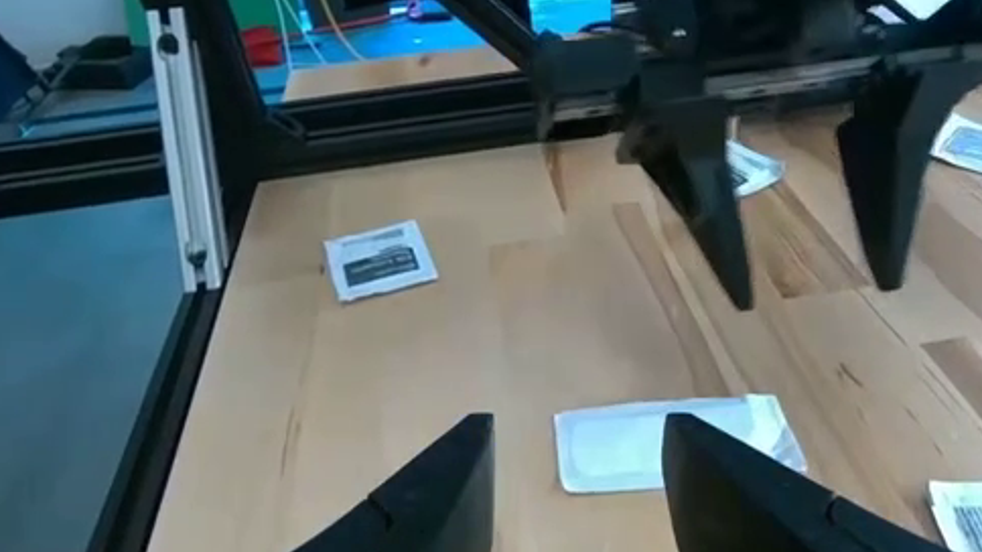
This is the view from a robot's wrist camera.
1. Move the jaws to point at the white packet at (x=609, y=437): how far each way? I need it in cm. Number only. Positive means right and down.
(+2.2, +7.4)
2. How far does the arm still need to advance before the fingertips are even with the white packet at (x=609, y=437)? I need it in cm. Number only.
12.7
